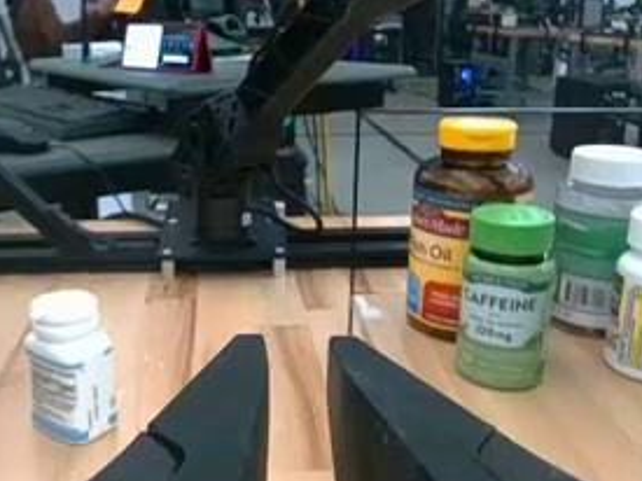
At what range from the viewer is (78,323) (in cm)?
42.5

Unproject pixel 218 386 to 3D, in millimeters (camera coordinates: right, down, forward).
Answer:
(-12, 17, 86)

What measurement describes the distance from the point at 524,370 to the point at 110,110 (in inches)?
33.22

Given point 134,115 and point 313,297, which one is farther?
point 134,115

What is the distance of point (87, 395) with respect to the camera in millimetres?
436

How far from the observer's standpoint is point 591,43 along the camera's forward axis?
15.643 ft

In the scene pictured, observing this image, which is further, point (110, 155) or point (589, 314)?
point (110, 155)

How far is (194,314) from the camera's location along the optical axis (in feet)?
2.091

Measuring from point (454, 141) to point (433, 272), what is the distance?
0.082 meters

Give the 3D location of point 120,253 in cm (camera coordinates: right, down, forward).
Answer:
(-20.1, 1.3, 73.9)

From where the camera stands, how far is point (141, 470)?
0.066 m

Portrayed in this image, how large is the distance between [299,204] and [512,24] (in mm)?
4484

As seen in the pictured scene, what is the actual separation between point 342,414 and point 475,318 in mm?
349

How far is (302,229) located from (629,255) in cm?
39.5

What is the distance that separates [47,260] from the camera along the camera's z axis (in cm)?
73.2

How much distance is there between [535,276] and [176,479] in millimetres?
378

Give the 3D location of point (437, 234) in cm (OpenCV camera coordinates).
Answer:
(7.0, -0.4, 47.9)

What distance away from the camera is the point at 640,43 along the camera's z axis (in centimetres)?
463.6

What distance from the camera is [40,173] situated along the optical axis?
2.974 feet

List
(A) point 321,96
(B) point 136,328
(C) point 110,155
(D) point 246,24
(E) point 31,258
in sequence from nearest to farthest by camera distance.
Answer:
(B) point 136,328
(E) point 31,258
(C) point 110,155
(A) point 321,96
(D) point 246,24

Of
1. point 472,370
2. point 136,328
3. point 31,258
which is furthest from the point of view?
point 31,258

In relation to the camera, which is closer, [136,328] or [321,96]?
[136,328]

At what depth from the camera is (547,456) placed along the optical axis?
1.243 ft
